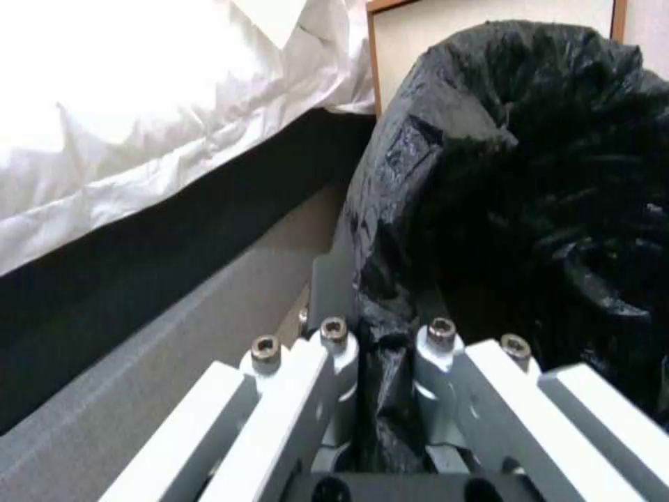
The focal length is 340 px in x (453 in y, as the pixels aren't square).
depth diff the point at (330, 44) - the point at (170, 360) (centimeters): 8.7
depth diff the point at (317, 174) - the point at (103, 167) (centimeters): 37.6
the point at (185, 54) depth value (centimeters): 41.6
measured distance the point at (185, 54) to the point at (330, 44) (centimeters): 24.3
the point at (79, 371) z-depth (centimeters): 40.2
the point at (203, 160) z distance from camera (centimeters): 46.5
